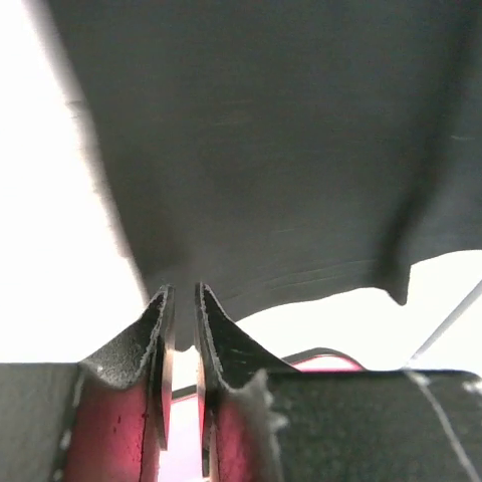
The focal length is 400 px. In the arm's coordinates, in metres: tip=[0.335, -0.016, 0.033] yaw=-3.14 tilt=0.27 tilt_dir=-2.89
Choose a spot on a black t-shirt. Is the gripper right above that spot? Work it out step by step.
Black t-shirt: at (298, 150)
Going straight down, the gripper lands at: (168, 246)
Gap right in the picture ~ 0.052 m
Gap up in the picture ~ 0.037 m
Picture right, in the arm's axes = (cos(yaw), sin(yaw)) = (cos(-3.14), sin(-3.14)) = (-1.000, -0.002)
Picture up, in the arm's axes = (-sin(yaw), cos(yaw)) = (0.002, -1.000)
Move = gap right * picture right + gap up * picture up = 0.052 * (-1.000, -0.002) + 0.037 * (0.002, -1.000) = (-0.052, -0.037) m
Goal = tip + move = (0.335, -0.016) + (-0.052, -0.037) = (0.283, -0.053) m
Distance to move = sqrt((-0.052)**2 + (-0.037)**2) = 0.064 m
Lined up (within 0.02 m)? 0.064 >= 0.02, so no
